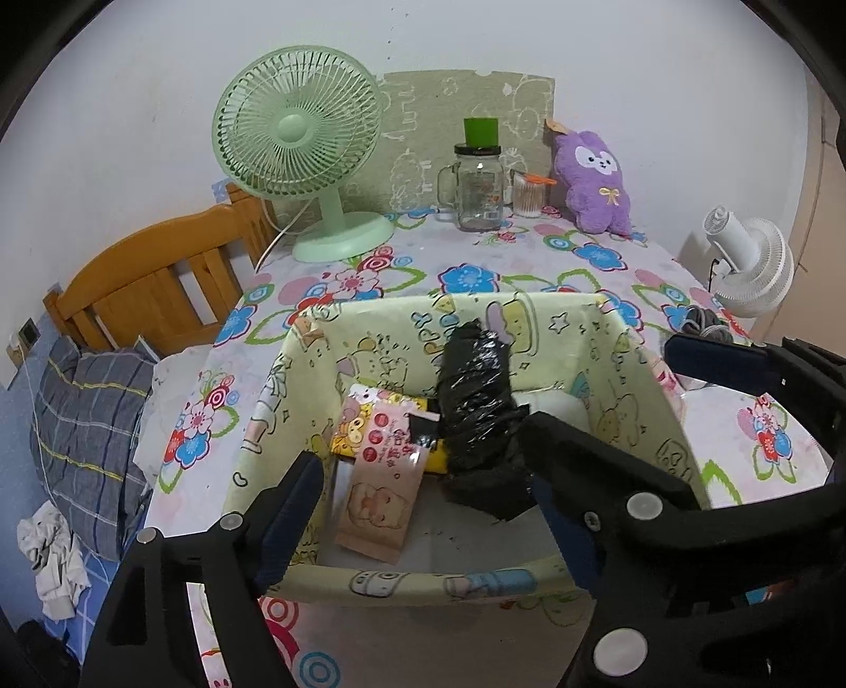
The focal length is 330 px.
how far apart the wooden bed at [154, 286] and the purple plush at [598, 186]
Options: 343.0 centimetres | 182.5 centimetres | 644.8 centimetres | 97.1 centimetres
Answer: 97.1 centimetres
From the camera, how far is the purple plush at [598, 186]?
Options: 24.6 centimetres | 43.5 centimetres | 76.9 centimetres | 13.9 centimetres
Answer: 43.5 centimetres
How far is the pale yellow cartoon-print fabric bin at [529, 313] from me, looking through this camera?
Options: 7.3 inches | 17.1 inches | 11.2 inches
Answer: 7.3 inches
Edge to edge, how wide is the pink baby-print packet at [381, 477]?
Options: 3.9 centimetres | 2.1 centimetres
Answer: 3.9 centimetres
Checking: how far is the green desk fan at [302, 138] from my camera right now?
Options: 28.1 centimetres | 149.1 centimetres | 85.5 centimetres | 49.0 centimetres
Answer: 28.1 centimetres
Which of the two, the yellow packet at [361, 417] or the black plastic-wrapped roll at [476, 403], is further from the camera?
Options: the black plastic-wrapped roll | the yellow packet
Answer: the yellow packet
